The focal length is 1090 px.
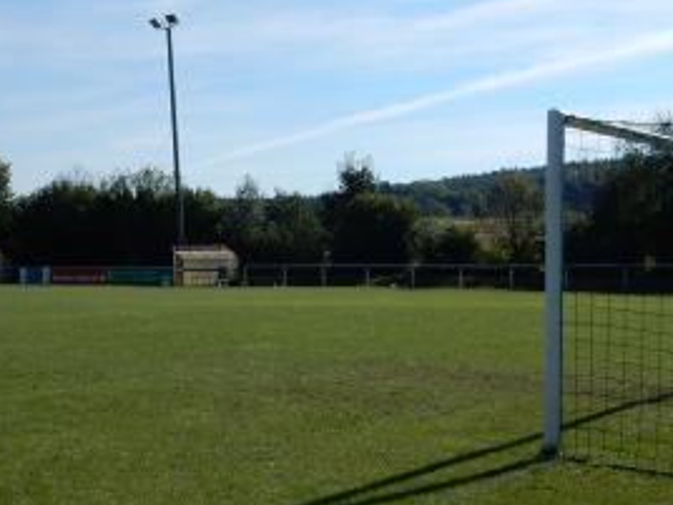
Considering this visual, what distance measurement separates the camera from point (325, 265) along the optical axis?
49.7 meters

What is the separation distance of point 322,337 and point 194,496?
1094cm

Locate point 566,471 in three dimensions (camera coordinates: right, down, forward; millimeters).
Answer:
(1555, 1479, 7784)

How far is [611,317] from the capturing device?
23313 millimetres

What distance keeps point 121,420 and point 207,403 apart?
1.23 meters

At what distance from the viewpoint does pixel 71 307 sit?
88.8 feet

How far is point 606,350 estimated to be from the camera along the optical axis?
1687cm

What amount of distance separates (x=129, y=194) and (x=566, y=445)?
56.2 m

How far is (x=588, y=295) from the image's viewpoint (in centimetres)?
2927

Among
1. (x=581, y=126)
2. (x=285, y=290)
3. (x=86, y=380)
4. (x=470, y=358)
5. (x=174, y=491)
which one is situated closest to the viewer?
(x=174, y=491)

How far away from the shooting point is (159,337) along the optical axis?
1778cm

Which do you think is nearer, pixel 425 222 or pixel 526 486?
pixel 526 486

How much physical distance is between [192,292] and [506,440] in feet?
99.4

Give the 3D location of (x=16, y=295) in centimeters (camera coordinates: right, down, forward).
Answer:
(-1069, 145, 3591)

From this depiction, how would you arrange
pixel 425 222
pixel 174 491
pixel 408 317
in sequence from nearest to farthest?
1. pixel 174 491
2. pixel 408 317
3. pixel 425 222

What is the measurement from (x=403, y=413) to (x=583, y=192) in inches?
216

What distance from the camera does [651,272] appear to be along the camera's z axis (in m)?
34.2

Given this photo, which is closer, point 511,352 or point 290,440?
point 290,440

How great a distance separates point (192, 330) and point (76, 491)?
12.4 metres

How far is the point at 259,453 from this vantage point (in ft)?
27.3

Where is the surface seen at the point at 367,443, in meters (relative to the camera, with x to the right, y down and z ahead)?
(0.23, 1.49, 8.79)

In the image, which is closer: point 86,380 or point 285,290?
point 86,380

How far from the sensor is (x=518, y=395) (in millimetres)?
11381
